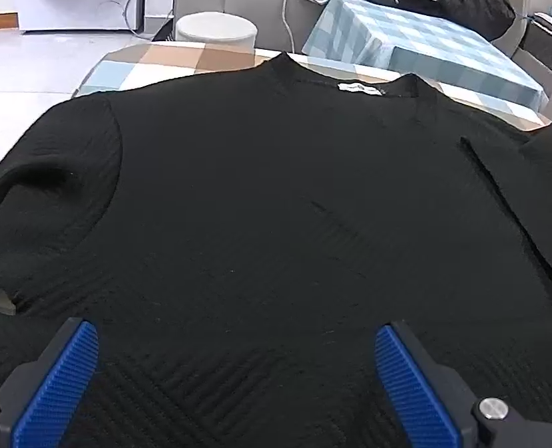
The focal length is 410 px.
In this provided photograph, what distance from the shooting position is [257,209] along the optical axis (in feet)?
1.09

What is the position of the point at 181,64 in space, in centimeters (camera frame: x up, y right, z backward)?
(20.2, -11.6, -48.2)

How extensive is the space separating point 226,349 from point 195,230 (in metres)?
0.11

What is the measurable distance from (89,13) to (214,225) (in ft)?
6.60

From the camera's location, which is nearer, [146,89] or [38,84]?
[146,89]

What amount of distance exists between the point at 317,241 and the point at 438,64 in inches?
36.36

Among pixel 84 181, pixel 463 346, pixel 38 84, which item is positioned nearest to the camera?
pixel 463 346

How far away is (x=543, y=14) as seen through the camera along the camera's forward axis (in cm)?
210.6

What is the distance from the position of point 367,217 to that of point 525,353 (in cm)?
17.8

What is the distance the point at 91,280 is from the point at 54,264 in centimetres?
3.1

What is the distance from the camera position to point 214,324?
24.0 cm

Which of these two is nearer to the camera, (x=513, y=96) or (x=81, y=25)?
(x=513, y=96)

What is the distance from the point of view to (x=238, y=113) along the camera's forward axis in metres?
0.43

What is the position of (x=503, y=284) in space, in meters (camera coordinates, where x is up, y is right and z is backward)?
(-0.053, 0.199, -0.316)

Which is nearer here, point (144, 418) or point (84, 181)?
point (144, 418)

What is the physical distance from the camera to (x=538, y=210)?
0.41 metres

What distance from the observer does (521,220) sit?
38.5 cm

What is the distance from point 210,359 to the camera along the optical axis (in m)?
0.22

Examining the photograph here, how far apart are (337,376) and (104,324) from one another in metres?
0.14

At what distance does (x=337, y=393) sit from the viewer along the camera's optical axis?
207 millimetres

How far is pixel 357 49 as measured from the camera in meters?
1.09

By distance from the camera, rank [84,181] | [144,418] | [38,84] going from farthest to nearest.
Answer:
[38,84] > [84,181] > [144,418]

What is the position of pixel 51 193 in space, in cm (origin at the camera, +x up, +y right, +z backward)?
(2.4, -17.9, -29.4)
